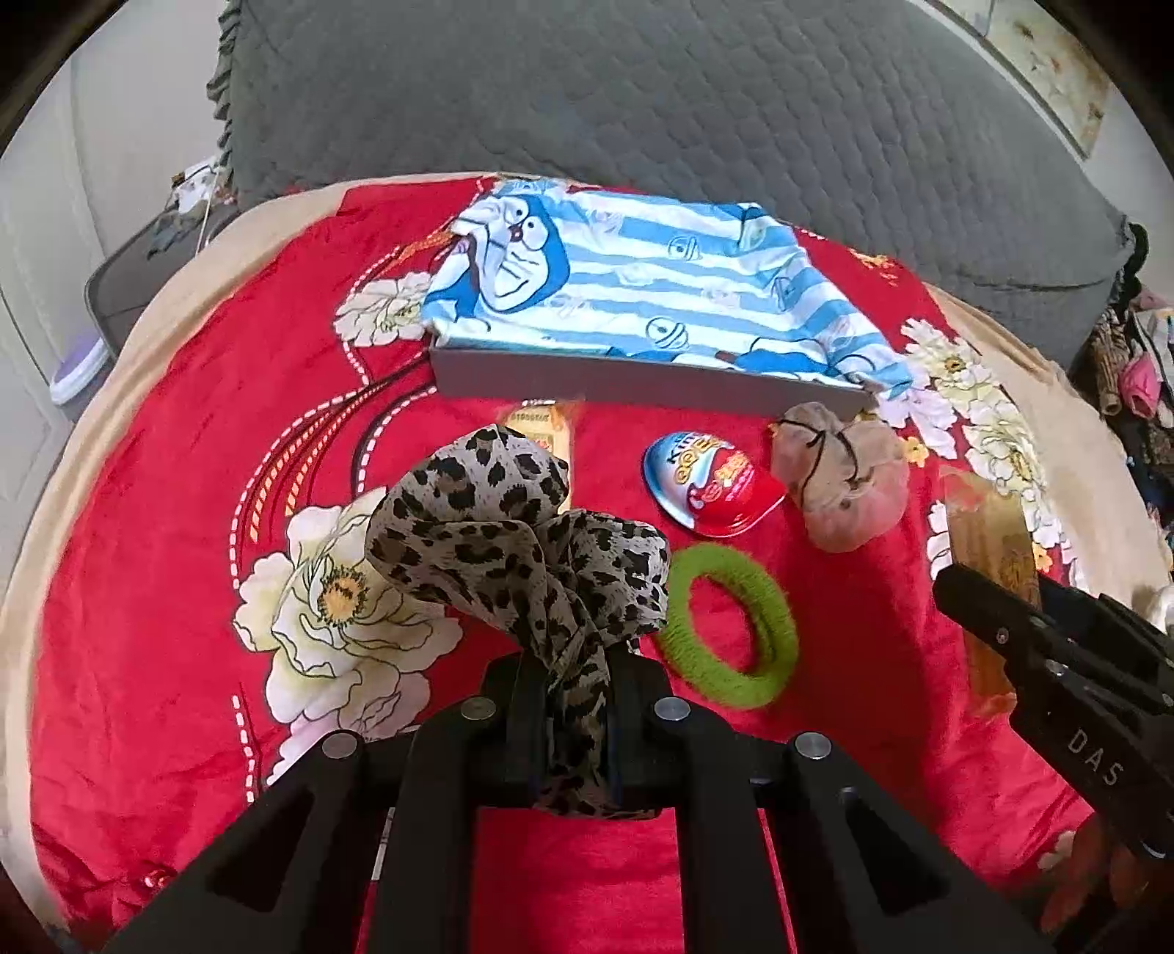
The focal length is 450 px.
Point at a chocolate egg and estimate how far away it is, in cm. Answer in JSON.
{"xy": [712, 481], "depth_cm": 21.9}
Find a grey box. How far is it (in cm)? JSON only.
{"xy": [646, 382], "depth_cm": 26.3}
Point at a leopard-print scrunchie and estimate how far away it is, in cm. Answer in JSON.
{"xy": [507, 529], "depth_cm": 10.5}
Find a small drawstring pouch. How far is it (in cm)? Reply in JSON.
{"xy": [844, 478], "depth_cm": 22.4}
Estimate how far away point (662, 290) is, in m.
0.347
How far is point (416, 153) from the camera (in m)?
0.493
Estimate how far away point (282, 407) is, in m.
0.237
